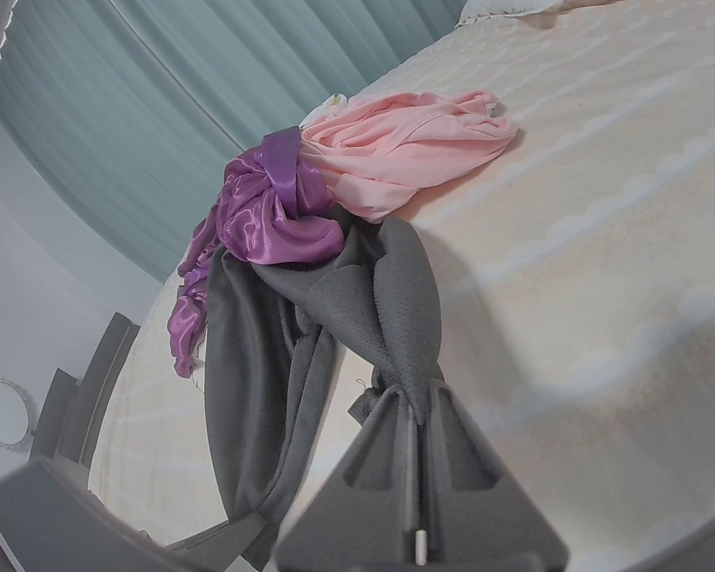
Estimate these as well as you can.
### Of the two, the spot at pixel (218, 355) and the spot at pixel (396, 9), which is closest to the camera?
The spot at pixel (218, 355)

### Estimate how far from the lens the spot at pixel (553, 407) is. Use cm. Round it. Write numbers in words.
Ten centimetres

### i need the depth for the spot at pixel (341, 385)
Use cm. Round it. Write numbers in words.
Nineteen centimetres

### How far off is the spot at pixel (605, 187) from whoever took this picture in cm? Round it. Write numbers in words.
Twelve centimetres

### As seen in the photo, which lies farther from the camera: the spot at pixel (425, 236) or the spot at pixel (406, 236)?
The spot at pixel (425, 236)

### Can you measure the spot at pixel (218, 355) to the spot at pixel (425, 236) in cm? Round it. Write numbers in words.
Nineteen centimetres

